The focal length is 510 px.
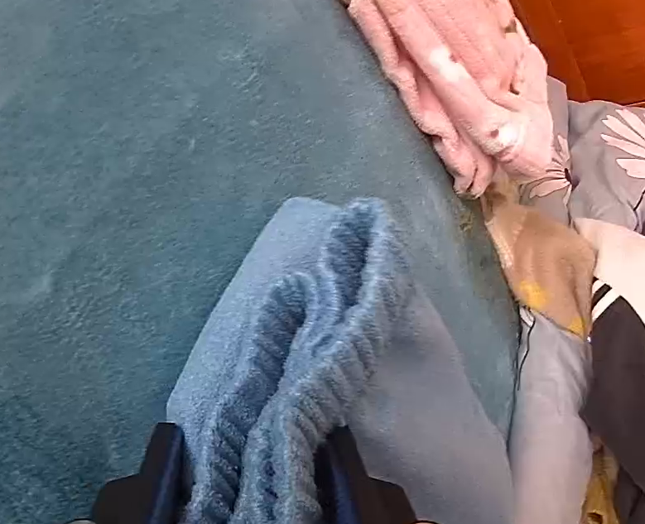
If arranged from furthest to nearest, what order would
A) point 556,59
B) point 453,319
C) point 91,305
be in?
point 556,59
point 453,319
point 91,305

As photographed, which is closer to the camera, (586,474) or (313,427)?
(313,427)

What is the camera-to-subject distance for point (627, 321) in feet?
1.215

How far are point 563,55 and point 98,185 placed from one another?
0.807 m

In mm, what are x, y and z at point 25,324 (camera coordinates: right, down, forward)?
(-67, 14, 100)

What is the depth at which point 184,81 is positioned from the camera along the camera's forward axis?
6.24 inches

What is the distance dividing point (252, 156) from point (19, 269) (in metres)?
0.099

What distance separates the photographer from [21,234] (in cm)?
10.3

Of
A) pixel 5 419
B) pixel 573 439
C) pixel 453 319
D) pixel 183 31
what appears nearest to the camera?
pixel 5 419

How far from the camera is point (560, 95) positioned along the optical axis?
65.9 centimetres

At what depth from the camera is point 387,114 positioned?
0.973 feet

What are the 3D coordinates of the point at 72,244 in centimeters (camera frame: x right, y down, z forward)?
(-6.1, -0.5, 11.5)

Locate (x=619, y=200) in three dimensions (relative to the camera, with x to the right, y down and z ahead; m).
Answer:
(0.364, -0.079, 0.542)

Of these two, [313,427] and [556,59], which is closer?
[313,427]

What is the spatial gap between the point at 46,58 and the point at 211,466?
113 mm

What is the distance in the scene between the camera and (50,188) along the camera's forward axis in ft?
0.367

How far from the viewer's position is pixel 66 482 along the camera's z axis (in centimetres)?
9.9

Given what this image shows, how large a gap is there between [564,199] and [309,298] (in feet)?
1.711

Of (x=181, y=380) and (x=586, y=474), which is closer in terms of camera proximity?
(x=181, y=380)

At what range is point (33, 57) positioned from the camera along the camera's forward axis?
0.368 ft

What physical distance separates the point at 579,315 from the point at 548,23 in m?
0.513

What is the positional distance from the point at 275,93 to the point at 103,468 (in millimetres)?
156

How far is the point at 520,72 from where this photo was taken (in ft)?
1.181
